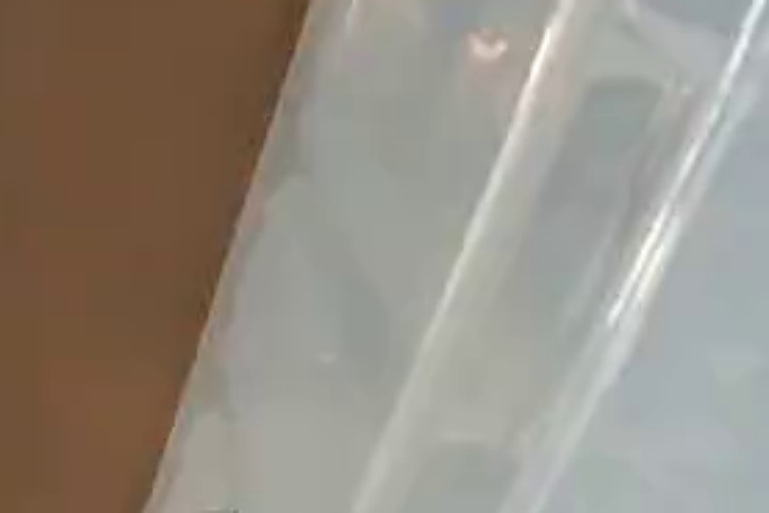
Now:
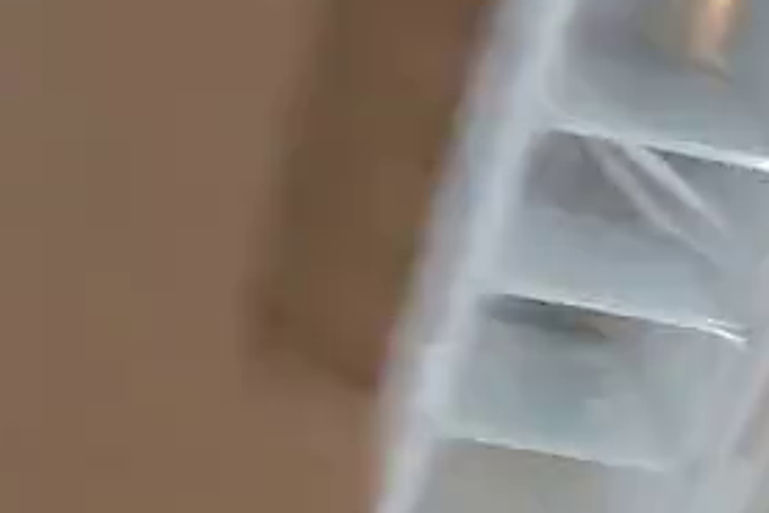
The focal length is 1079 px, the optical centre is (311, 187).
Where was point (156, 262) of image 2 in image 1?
out of view
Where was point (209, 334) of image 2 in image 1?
out of view
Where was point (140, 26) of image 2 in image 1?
out of view
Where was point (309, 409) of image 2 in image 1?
out of view
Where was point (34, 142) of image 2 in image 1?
out of view
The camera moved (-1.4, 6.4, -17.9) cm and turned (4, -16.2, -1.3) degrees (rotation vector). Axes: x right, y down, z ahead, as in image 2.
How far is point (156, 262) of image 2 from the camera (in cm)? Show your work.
In image 1: out of view, so can't triangulate
Depth ≈ 44.5 cm
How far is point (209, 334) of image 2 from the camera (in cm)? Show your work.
In image 1: out of view, so can't triangulate
Depth ≈ 45.8 cm
